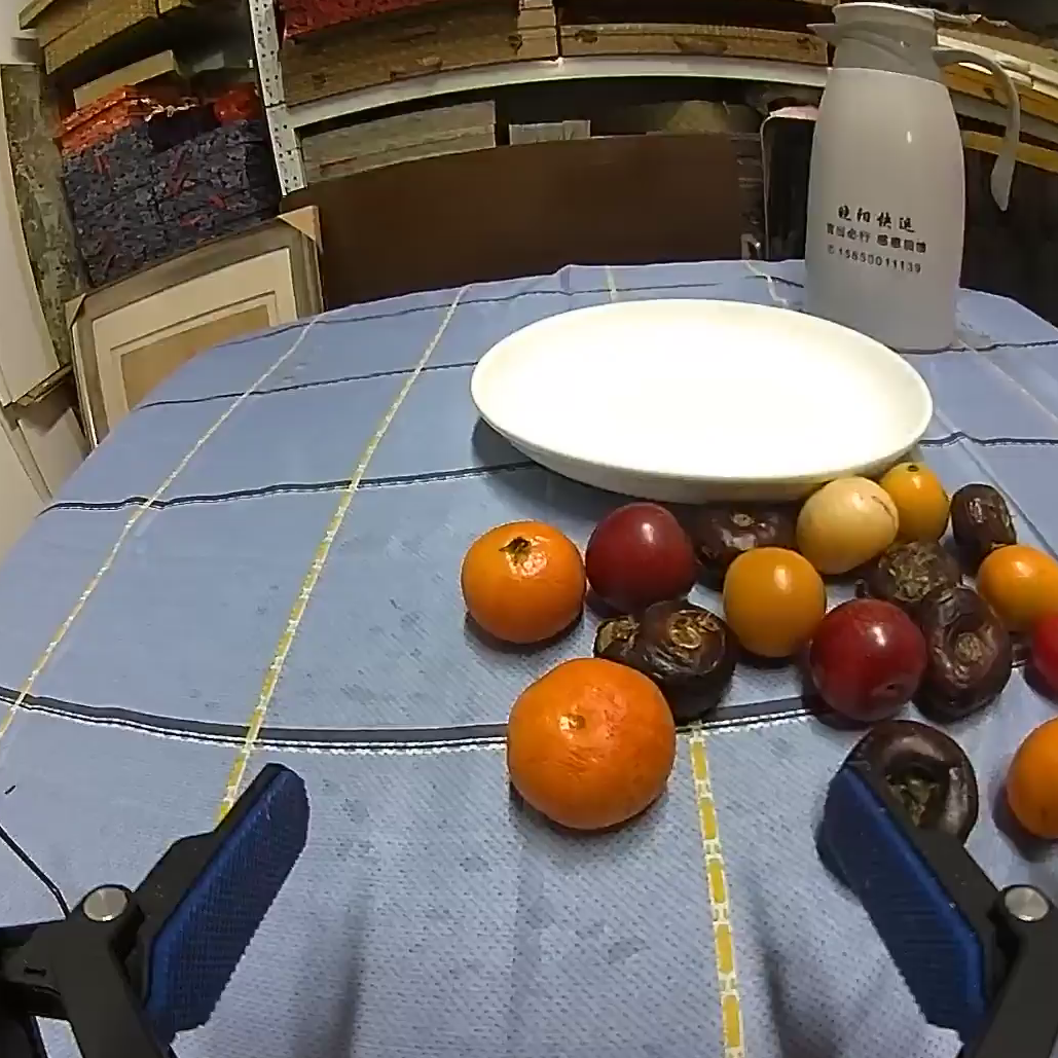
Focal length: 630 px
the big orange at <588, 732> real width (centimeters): 4.4
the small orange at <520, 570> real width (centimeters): 4.3
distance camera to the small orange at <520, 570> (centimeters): 21.2
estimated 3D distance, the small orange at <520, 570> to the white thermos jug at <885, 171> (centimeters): 42.3
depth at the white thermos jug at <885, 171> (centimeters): 35.0
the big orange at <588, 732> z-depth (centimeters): 15.7
